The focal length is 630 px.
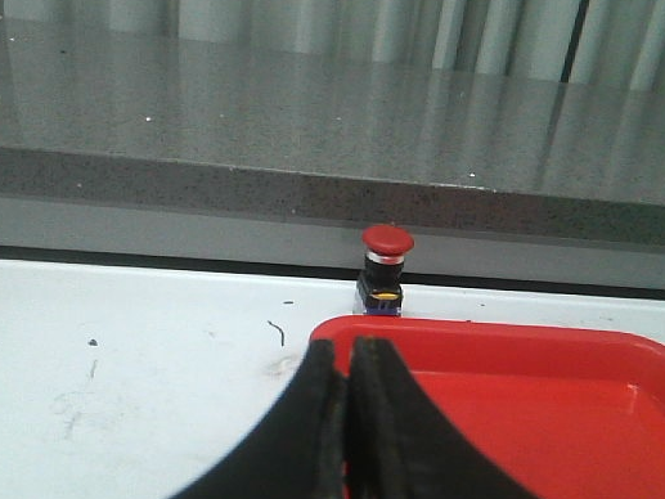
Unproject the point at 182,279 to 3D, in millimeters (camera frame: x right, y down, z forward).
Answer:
(-124, 25, 524)

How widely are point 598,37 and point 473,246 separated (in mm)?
790

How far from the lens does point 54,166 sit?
499mm

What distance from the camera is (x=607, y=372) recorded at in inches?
17.53

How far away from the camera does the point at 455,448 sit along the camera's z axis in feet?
0.267

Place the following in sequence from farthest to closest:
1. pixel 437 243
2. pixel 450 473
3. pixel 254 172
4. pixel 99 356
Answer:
pixel 437 243
pixel 254 172
pixel 99 356
pixel 450 473

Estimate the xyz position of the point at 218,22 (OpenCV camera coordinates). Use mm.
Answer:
(-197, -391, 1092)

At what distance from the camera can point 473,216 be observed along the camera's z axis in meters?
0.536

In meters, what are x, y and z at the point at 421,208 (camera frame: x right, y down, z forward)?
(0.075, -0.034, 0.531)

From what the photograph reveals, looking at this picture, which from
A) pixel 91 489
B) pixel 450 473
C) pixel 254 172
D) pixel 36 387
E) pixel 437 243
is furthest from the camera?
pixel 437 243

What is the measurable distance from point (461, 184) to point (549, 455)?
237 millimetres

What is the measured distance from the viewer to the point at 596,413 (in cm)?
41.7

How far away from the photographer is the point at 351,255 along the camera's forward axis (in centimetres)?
55.4

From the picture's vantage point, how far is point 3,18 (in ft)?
3.461

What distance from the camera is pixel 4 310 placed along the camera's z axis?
460 millimetres

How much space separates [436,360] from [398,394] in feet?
1.150

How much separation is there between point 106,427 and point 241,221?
8.45 inches

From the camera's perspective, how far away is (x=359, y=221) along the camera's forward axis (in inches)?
21.05

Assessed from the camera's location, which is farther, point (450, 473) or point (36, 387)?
point (36, 387)

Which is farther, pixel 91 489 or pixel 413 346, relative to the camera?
pixel 413 346

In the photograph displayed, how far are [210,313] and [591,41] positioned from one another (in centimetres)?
96.9

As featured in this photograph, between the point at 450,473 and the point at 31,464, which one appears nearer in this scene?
the point at 450,473

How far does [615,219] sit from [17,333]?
1.564ft
